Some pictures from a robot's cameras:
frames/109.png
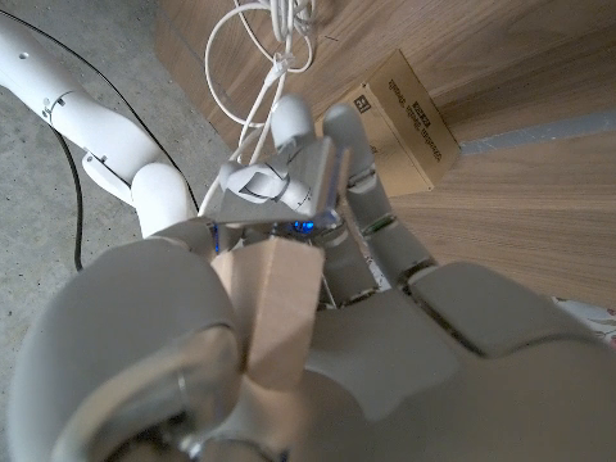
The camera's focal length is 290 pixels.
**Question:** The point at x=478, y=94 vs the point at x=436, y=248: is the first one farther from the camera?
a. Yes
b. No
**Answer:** b

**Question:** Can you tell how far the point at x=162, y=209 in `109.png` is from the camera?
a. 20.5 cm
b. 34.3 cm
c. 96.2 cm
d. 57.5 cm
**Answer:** b

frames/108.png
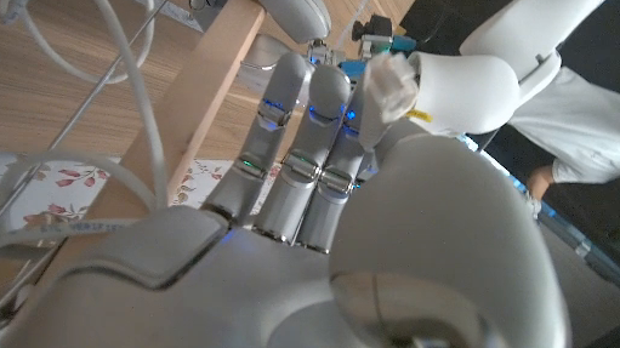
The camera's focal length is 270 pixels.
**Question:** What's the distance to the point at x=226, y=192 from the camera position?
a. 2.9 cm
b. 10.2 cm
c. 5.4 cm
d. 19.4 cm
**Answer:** b

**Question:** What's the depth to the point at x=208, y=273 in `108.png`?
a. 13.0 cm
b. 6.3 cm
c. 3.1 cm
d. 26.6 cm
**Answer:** b

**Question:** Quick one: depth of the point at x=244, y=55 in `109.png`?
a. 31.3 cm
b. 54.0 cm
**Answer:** b

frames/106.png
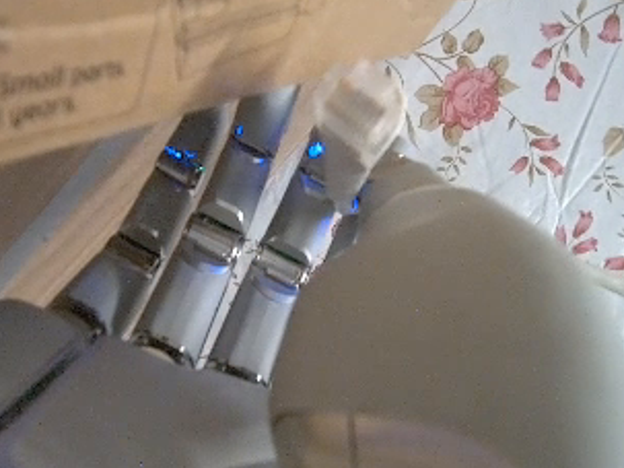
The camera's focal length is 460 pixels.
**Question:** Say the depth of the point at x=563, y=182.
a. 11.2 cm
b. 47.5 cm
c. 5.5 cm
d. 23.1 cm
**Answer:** b

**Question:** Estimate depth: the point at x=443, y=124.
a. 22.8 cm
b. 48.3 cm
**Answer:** b

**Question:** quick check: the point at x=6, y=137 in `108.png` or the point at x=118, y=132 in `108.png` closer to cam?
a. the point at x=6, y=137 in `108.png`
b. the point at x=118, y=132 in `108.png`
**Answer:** a

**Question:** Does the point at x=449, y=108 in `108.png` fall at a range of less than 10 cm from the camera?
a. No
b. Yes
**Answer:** a

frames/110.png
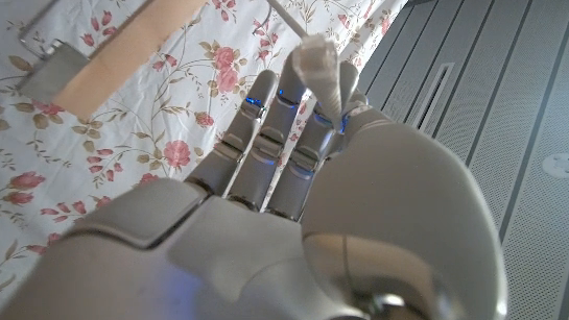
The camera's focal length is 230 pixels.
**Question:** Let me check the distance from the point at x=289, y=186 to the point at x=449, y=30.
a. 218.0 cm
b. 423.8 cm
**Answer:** a

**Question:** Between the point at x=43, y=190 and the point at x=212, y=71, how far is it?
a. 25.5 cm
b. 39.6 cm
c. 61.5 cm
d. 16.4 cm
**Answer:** b

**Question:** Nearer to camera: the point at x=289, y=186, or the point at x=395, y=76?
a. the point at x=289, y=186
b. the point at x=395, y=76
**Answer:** a

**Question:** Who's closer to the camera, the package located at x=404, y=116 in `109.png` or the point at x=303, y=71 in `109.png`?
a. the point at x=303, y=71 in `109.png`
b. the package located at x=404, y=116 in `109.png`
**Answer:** b

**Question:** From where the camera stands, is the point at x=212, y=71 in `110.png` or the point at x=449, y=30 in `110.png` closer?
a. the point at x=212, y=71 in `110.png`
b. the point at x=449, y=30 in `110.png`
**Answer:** a

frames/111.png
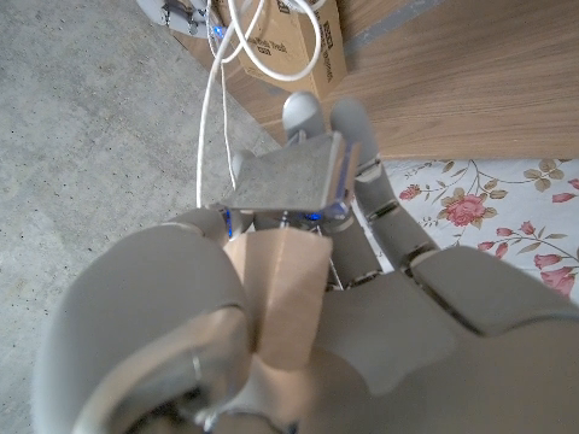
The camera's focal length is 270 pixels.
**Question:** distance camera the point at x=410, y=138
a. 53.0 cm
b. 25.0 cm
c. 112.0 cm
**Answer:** a

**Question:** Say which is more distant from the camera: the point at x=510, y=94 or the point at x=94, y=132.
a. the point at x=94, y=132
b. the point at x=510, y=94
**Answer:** a

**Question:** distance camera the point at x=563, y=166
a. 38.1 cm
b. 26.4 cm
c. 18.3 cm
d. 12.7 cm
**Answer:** a

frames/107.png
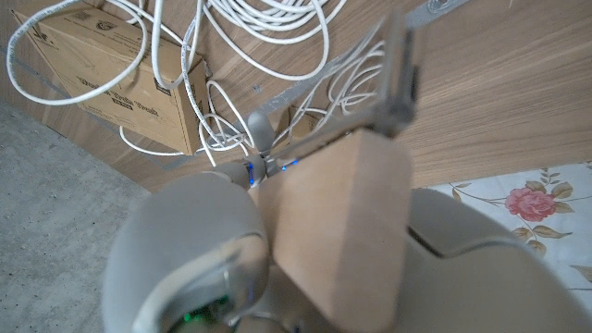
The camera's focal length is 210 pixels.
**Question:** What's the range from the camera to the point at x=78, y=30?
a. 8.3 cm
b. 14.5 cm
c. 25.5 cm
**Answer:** c

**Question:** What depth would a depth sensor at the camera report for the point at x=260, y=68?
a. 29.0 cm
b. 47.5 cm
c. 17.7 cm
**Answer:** a

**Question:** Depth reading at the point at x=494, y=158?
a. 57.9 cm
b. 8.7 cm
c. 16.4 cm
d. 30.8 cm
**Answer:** d

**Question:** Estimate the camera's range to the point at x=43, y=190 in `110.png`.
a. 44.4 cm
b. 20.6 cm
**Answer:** a

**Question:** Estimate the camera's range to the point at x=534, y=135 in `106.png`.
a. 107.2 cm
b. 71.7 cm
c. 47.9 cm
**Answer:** c

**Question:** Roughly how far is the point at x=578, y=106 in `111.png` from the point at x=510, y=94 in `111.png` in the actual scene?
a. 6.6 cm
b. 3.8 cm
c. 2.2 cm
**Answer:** a

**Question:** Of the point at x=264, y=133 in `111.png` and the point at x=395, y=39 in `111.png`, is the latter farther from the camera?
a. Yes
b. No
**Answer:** b

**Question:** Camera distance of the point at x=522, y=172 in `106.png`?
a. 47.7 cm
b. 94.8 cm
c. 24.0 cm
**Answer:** a

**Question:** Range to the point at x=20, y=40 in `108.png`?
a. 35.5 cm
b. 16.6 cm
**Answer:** a

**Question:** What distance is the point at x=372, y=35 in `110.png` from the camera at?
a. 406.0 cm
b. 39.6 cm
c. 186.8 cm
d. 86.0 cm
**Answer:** d

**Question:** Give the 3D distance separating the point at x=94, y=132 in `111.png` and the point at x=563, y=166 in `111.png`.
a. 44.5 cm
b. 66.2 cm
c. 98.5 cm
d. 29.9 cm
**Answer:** c

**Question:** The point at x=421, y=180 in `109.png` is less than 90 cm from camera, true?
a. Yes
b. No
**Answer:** a

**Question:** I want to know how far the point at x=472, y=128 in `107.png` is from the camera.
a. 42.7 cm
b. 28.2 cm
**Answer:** b

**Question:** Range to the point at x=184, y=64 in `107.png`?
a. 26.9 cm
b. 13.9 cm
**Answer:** a

